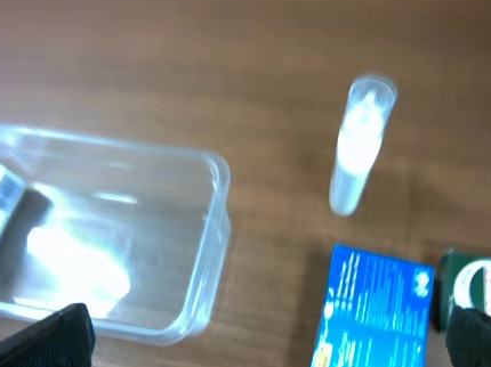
line length the bottle located at (372, 91) to the blue box located at (368, 359): 186 millimeters
more remote of the blue box and the container located at (117, 235): the container
breadth of the bottle: 29 millimeters
